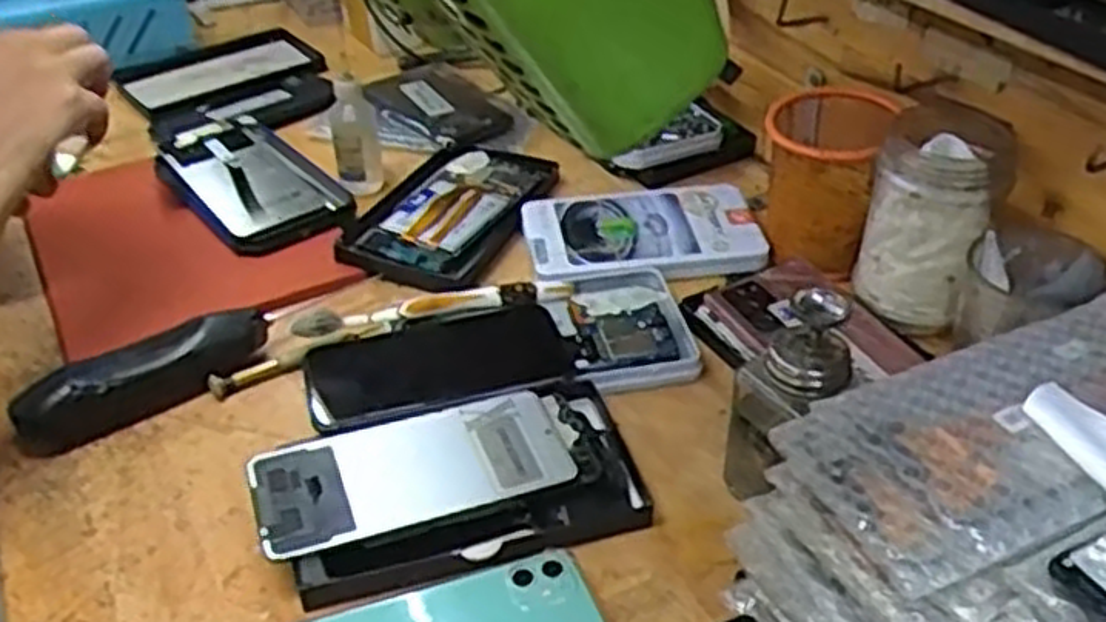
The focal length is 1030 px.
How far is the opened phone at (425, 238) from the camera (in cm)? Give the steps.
Edge pixels: (336, 257), (558, 166)
Real span across the view ~ 17.4 cm
Span in pixels = sqrt((558 - 336)**2 + (257 - 166)**2) = 240 px
Depth = focal length * real span / span in pixels = 1030 * 17.4 / 240 = 74.7 cm
